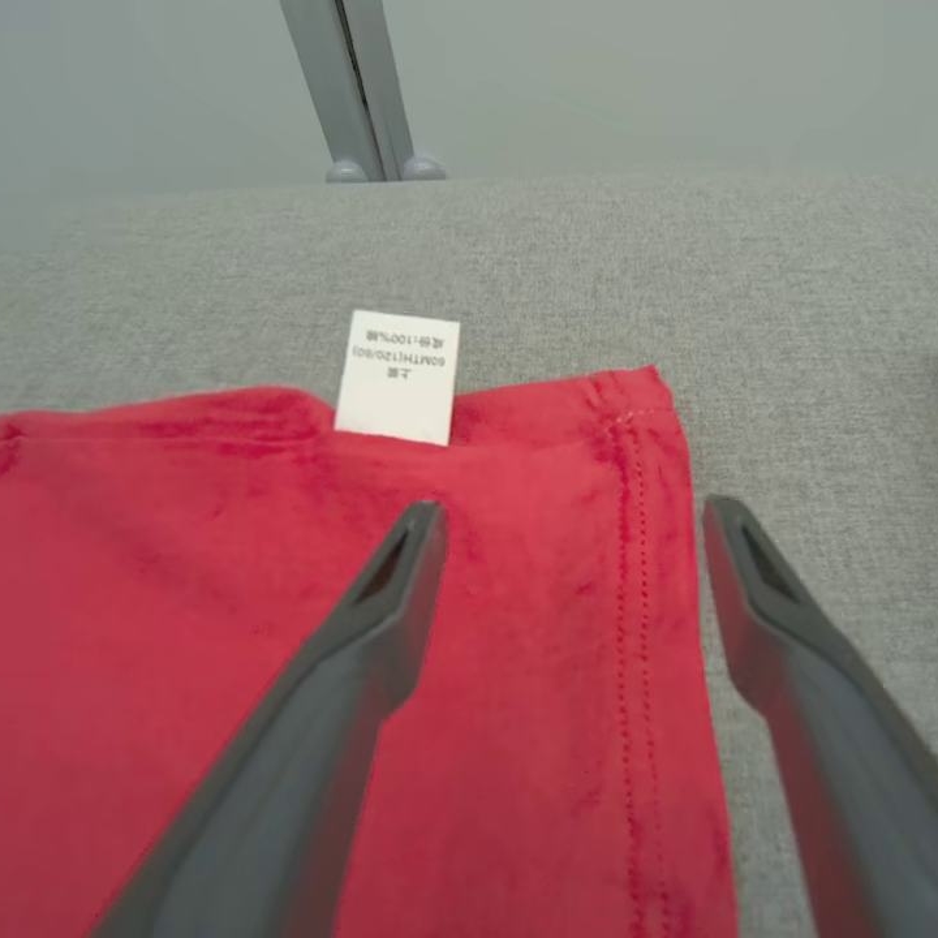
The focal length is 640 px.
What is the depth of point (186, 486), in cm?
15.4
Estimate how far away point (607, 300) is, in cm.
21.0
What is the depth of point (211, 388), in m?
0.187
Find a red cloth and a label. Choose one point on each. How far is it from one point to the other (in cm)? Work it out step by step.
Red cloth: pixel (25, 588), depth ≈ 14.4 cm
Label: pixel (401, 347), depth ≈ 15.5 cm
Offset across the image ≈ 10.3 cm
Depth offset = 15.5 − 14.4 = 1.1 cm
Total distance = √(offset across the image² + depth offset²) = √(10.3² + 1.1²) = 10.4 cm
